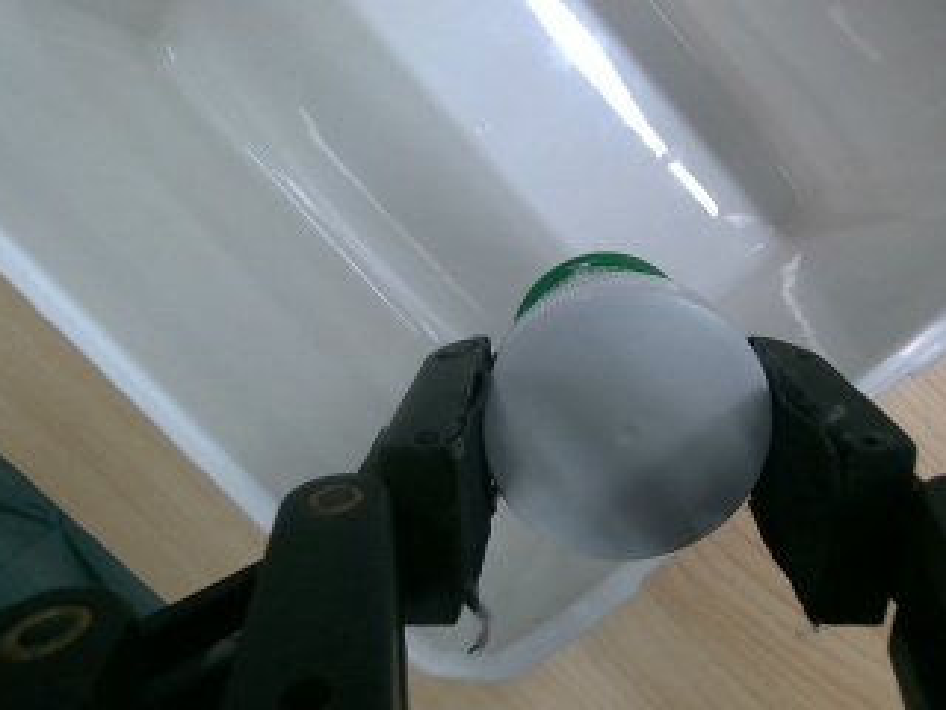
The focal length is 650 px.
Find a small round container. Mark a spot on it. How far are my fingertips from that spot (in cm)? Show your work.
Where the fingertips would meet: pixel (617, 392), depth ≈ 11.2 cm
Small round container: pixel (622, 415), depth ≈ 8.3 cm
Ahead = object depth − fingertip depth = 8.3 − 11.2 = -2.9 cm
Right of the fingertips ≈ -0.2 cm
Down from the fingertips ≈ 0.1 cm
Distance = √(ahead² + right² + down²) = √((-2.9)² + (-0.2)² + 0.1²) = 2.9 cm
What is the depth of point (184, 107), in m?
0.24
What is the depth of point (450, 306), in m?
0.26
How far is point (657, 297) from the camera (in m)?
0.08
